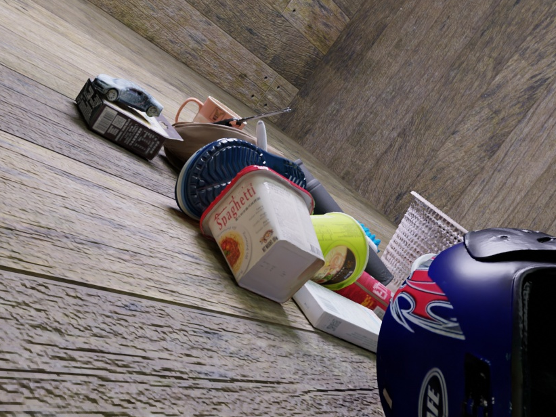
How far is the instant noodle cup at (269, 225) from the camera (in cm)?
71.7
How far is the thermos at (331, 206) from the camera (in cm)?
100.4
